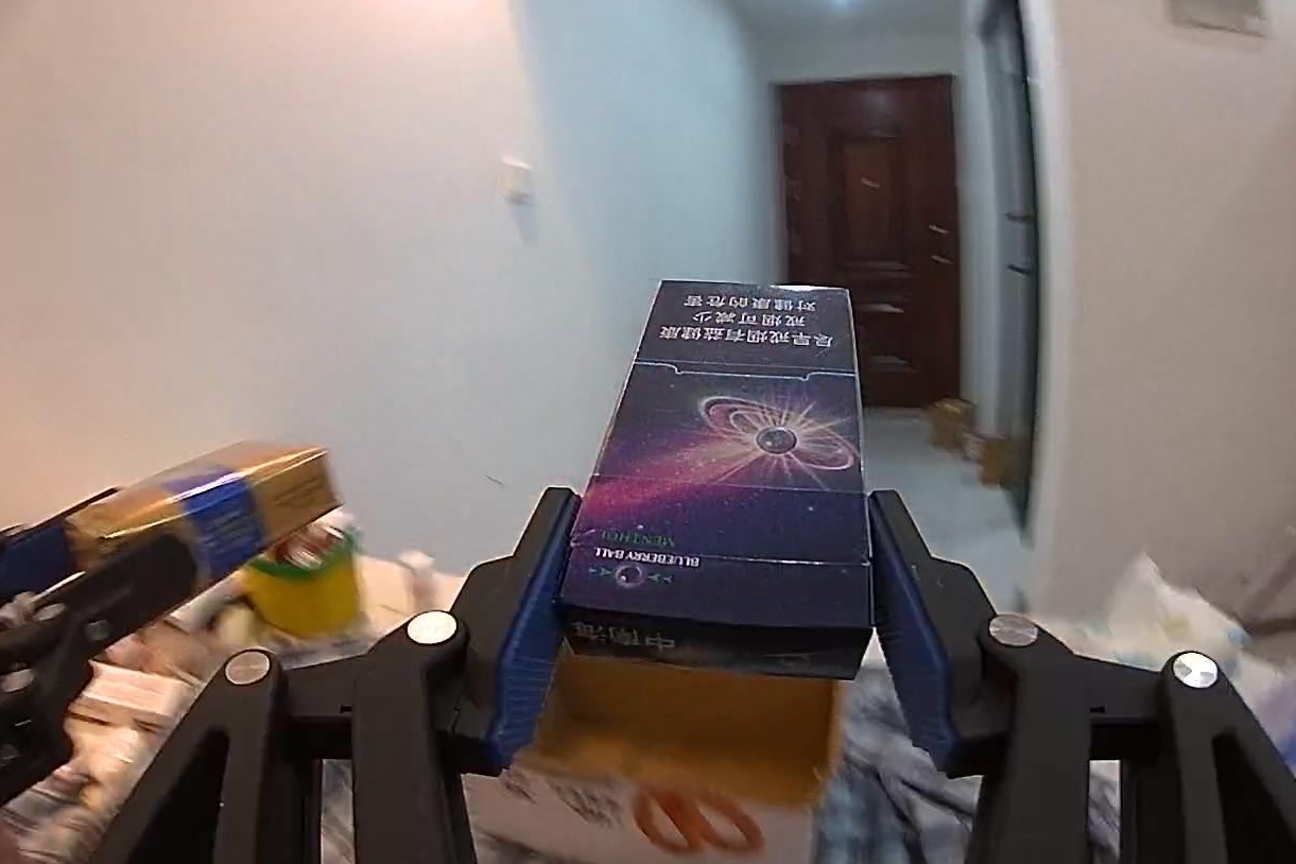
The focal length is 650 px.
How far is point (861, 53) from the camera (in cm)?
388.0
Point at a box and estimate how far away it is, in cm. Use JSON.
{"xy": [719, 543], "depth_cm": 10.2}
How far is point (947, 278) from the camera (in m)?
3.92
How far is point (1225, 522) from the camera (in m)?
1.25
